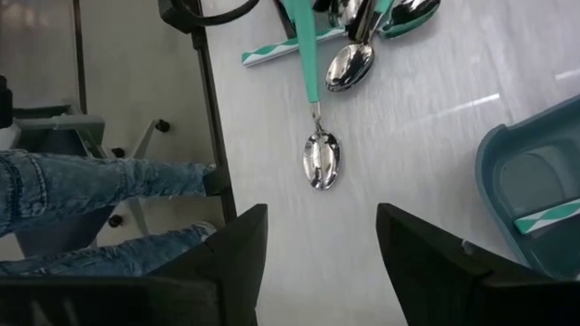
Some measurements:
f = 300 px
the spot at (472, 158) ↔ the single spoon at (321, 161) distance = 12.7 centimeters
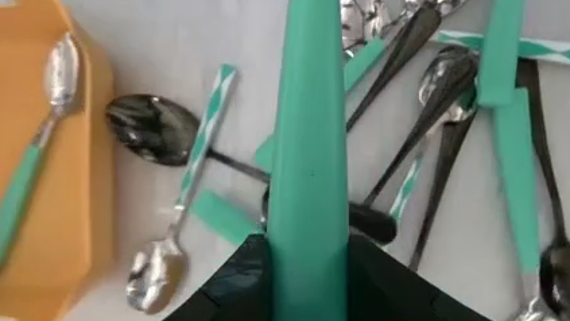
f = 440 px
the spot at (96, 289) ↔ the table at (431, 301) distance = 29.3 centimeters
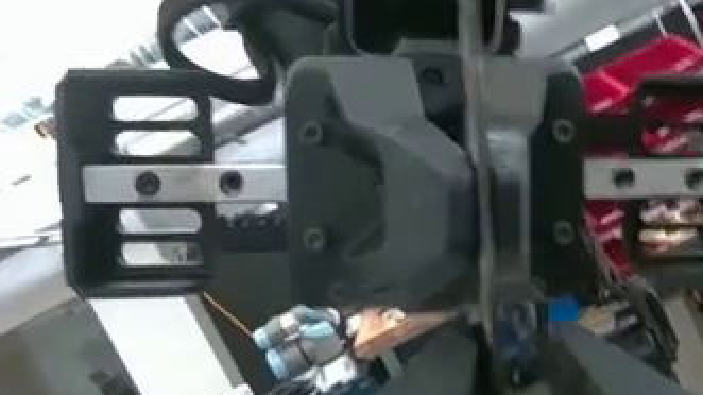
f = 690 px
the spot at (179, 383) ↔ the spot at (143, 353) distance = 29.0 centimeters
